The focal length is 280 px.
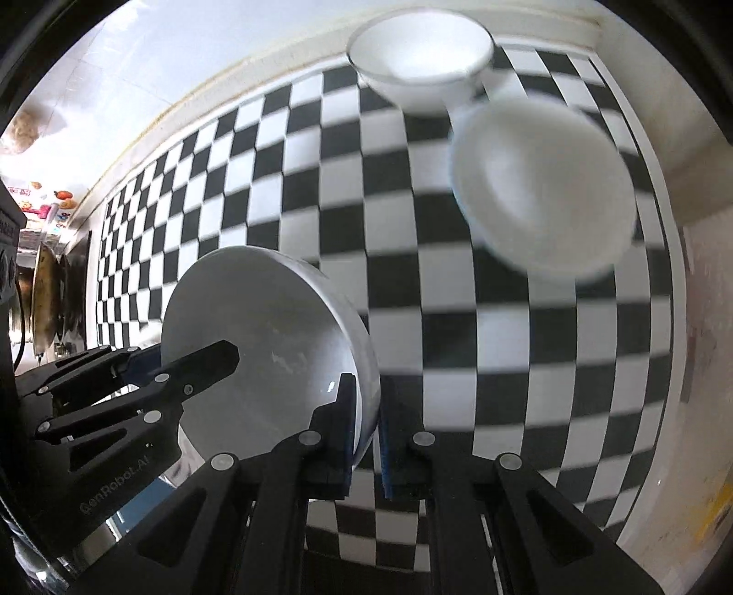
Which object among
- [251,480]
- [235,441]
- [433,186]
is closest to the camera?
[251,480]

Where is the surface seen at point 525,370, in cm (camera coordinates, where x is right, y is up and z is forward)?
(11.4, -4.6, 19.3)

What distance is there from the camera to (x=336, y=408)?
95mm

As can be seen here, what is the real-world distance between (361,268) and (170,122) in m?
0.396

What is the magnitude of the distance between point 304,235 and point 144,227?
0.296 meters

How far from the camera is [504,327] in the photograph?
0.645 ft

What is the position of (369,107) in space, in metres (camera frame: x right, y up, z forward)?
(-0.007, 0.191, 0.216)

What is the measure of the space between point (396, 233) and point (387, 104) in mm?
133

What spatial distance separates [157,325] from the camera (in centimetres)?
29.5

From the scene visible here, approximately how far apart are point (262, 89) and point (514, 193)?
312 mm

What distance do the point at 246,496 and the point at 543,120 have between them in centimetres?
27.6

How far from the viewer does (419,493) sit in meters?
0.065

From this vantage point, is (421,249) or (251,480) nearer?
(251,480)

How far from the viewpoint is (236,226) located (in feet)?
0.835

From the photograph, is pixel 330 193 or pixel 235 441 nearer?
pixel 235 441

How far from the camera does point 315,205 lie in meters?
0.229

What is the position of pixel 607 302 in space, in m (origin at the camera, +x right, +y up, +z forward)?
(0.186, 0.006, 0.173)

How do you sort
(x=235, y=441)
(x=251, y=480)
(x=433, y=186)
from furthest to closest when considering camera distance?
(x=433, y=186), (x=235, y=441), (x=251, y=480)

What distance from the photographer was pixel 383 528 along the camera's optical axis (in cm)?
22.1

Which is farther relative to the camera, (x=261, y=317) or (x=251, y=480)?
(x=261, y=317)

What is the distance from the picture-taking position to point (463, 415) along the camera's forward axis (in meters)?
0.206

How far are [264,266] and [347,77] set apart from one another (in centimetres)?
23.6

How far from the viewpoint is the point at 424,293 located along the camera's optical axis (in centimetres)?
21.0
